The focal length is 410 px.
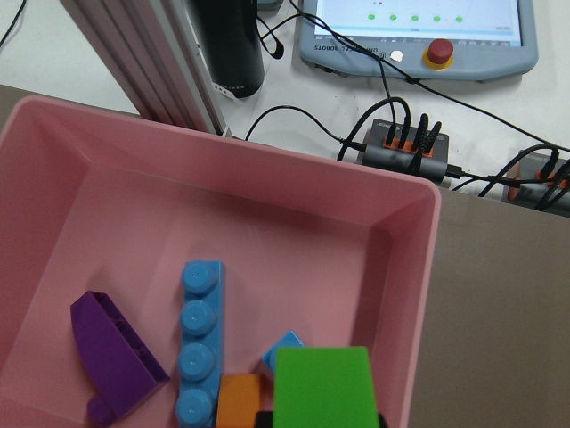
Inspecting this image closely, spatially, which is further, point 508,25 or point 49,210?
point 508,25

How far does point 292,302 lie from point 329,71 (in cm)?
33.1

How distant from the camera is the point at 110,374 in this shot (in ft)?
1.038

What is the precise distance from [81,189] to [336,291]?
0.262 m

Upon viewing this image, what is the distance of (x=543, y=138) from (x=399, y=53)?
8.17 inches

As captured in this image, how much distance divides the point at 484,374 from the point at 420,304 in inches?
5.22

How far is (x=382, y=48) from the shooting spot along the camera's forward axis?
526mm

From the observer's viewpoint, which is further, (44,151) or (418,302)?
(44,151)

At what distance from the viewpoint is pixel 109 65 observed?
29.0cm

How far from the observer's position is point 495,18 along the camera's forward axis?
1.747 feet

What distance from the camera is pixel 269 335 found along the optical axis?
35.1cm

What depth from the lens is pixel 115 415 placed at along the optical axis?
0.314 metres

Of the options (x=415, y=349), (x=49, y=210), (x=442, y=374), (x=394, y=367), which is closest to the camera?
(x=415, y=349)

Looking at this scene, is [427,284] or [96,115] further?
[96,115]

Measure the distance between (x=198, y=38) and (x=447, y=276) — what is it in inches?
14.28

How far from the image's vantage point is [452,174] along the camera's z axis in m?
0.474

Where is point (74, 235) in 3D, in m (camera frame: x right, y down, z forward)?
(-0.199, 0.022, 0.386)

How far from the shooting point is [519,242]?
14.42 inches

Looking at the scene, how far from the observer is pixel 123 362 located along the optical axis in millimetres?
318

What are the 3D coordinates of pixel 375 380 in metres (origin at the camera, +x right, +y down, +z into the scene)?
(0.069, 0.129, 0.318)

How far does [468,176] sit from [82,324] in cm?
42.1

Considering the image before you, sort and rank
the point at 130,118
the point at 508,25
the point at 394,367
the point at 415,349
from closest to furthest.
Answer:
the point at 415,349
the point at 394,367
the point at 130,118
the point at 508,25

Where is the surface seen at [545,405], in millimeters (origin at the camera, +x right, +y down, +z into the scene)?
(205, 153, 324)
